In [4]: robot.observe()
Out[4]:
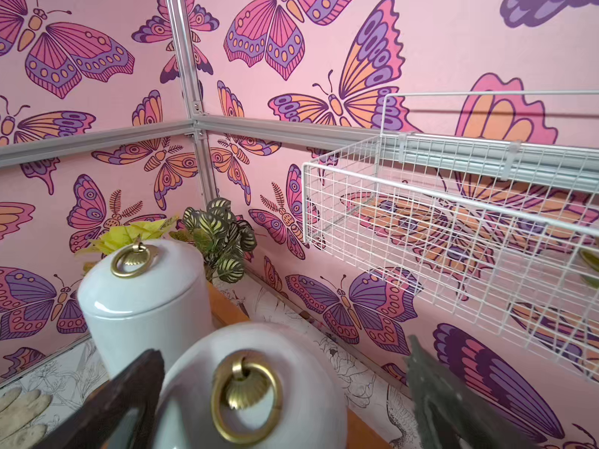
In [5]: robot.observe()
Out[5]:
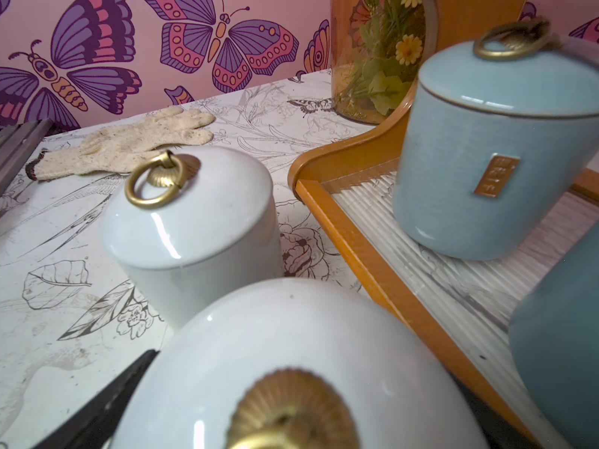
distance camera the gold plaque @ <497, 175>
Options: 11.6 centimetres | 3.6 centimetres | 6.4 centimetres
11.6 centimetres

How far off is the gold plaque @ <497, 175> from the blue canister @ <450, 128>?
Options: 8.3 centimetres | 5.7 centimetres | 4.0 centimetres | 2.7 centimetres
2.7 centimetres

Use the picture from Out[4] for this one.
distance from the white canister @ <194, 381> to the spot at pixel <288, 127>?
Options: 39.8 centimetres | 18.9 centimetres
39.8 centimetres

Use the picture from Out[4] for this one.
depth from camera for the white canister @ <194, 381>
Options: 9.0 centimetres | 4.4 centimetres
9.0 centimetres

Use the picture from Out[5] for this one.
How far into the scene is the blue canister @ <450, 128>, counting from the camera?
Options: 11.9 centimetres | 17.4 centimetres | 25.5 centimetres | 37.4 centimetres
11.9 centimetres

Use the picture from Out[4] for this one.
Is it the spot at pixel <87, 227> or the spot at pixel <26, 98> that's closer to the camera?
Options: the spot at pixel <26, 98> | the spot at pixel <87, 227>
the spot at pixel <26, 98>

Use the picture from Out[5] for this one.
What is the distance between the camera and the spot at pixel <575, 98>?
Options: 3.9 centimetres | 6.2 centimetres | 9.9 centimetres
9.9 centimetres

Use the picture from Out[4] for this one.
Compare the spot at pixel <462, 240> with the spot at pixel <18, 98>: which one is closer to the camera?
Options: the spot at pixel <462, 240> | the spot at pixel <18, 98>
the spot at pixel <462, 240>

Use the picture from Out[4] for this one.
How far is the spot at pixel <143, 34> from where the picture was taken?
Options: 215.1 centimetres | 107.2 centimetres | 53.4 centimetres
53.4 centimetres

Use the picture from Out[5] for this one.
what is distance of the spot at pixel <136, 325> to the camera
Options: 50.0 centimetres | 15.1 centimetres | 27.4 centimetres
15.1 centimetres

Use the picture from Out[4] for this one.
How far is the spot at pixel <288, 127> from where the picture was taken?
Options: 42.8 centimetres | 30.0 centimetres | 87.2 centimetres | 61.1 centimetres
42.8 centimetres

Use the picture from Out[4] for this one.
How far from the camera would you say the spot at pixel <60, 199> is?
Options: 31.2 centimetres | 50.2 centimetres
50.2 centimetres

